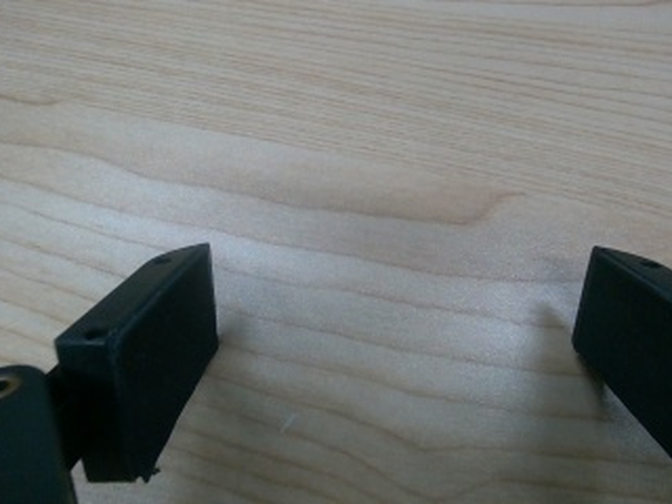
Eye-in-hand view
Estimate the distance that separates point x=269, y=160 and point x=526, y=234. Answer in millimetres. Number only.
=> 71
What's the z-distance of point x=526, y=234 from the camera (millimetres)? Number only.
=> 114
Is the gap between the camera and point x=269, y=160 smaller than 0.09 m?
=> No
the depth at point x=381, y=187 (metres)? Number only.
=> 0.121
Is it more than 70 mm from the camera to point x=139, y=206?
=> Yes
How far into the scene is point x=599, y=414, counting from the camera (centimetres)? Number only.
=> 9.4
